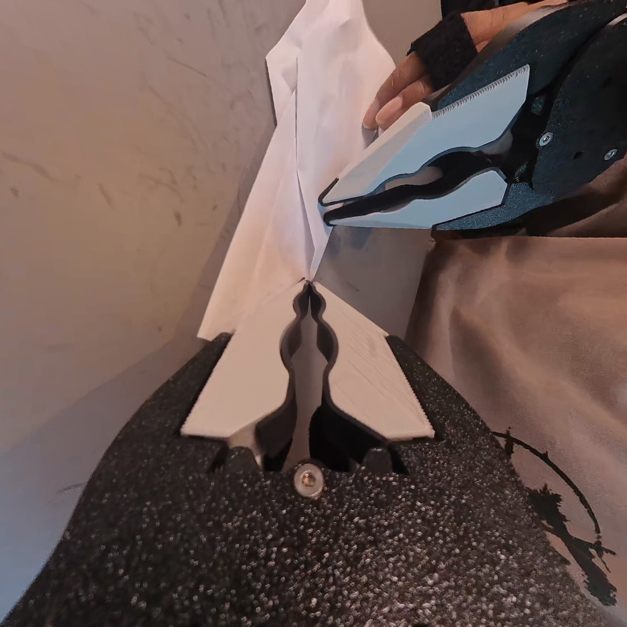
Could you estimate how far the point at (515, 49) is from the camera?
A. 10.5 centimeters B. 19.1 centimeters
A.
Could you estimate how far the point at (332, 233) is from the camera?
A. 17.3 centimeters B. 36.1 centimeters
A.
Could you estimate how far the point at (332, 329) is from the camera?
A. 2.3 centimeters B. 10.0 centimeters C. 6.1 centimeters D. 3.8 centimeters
B.
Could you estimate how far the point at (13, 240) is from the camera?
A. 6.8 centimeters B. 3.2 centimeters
A.
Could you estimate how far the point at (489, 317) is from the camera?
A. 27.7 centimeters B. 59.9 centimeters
A.
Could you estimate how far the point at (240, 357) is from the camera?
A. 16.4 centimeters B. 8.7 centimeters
B.
